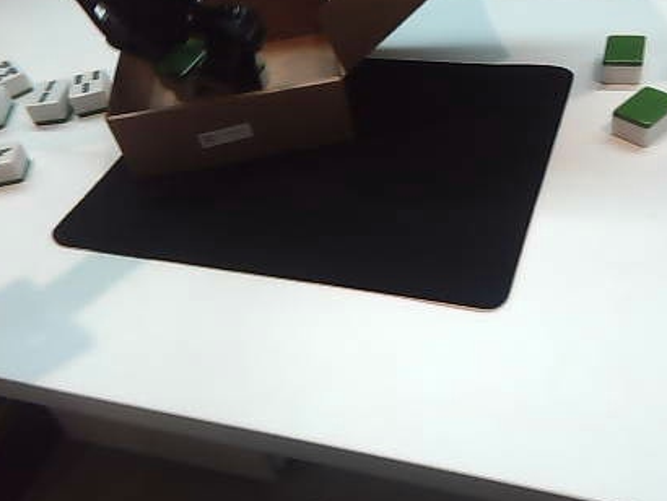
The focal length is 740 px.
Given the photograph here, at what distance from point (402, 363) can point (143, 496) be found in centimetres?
98.1

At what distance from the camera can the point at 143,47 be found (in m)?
0.576

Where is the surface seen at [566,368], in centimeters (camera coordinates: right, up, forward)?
(13.8, -7.0, 42.5)

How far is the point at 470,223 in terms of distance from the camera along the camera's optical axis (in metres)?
0.527

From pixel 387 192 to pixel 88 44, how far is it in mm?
453

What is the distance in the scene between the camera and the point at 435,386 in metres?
0.435

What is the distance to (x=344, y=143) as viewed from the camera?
2.052ft

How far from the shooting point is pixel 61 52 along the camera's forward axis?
848 mm

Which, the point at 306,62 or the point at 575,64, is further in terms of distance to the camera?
the point at 306,62

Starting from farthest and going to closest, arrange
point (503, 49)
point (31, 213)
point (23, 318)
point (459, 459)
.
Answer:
point (503, 49)
point (31, 213)
point (23, 318)
point (459, 459)

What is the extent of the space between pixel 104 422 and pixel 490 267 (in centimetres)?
103.8

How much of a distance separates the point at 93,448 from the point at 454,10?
1035mm

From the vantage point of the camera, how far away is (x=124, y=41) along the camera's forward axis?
1.873 ft

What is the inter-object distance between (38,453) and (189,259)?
0.995 metres

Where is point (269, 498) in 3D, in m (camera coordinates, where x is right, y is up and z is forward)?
(-0.107, -0.415, 1.243)

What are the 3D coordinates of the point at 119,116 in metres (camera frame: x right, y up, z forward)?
(-0.163, 0.103, 0.592)

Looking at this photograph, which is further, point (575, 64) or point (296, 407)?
point (575, 64)

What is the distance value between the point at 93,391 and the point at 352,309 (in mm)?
172

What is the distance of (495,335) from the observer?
0.453 meters

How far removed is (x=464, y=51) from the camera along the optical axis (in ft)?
2.304

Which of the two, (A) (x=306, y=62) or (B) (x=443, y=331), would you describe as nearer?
(B) (x=443, y=331)

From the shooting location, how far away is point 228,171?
627 millimetres

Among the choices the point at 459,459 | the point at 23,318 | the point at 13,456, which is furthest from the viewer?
the point at 13,456
